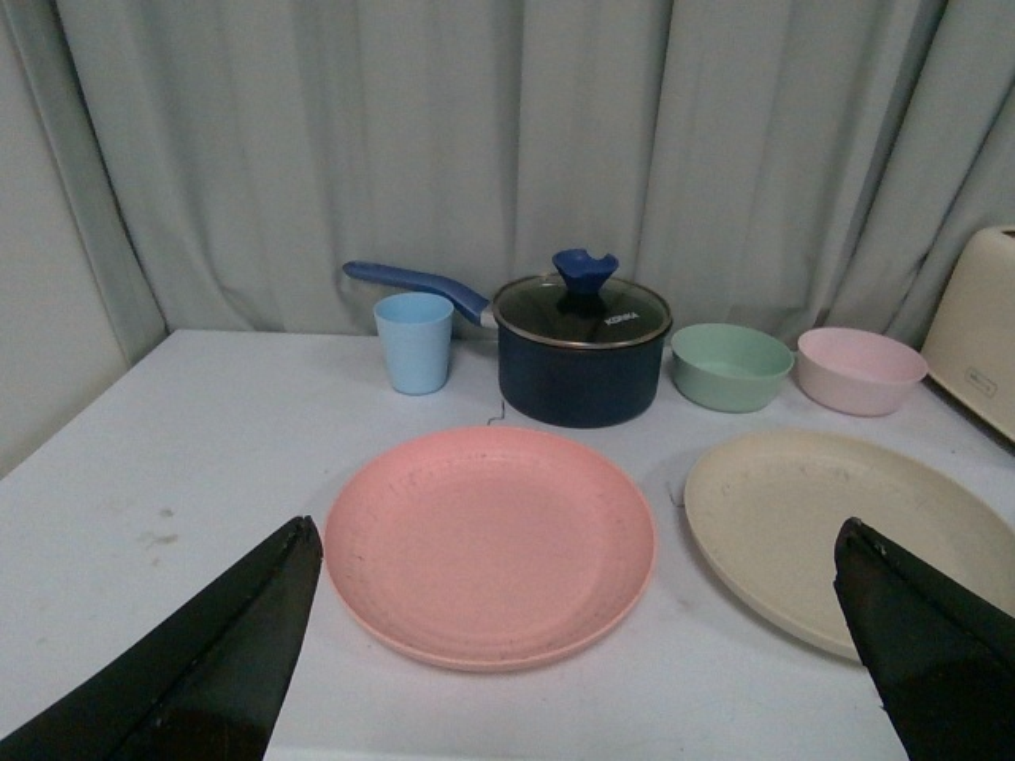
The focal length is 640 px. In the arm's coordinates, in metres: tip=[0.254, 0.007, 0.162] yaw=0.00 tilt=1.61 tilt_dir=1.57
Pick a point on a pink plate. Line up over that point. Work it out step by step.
Pink plate: pixel (492, 546)
Where the gripper would land: below the image
Offset right in the image ≈ -0.009 m
Offset up in the image ≈ 0.269 m
Image right, in the arm's axes = (cos(yaw), sin(yaw)) = (cos(0.00), sin(0.00)) = (1.000, 0.000)
Image up, in the arm's axes = (-sin(yaw), cos(yaw)) = (0.000, 1.000)
Move = offset right × image right + offset up × image up = -0.009 × (1.000, 0.000) + 0.269 × (0.000, 1.000) = (-0.009, 0.269) m
New position = tip + move = (0.254, 0.007) + (-0.009, 0.269) = (0.245, 0.276) m
Distance to move = √((-0.009)² + 0.269²) = 0.269 m
Lined up before moving (within 0.02 m)? 0.269 ≥ 0.02, so no
